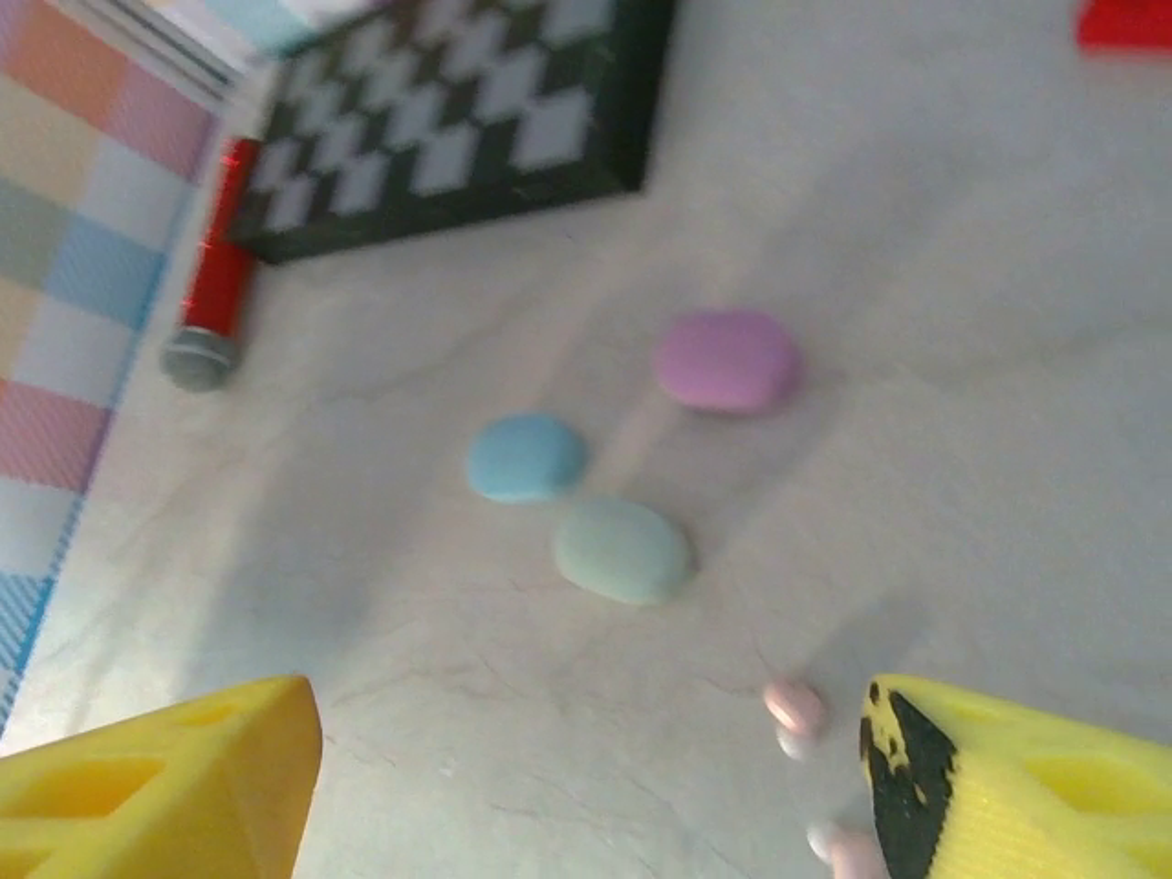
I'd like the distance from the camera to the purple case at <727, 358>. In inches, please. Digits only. 11.6
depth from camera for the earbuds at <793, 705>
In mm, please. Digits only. 257
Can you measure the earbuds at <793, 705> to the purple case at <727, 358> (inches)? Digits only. 5.3
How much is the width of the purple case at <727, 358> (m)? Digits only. 0.043
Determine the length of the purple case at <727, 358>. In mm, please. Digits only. 61
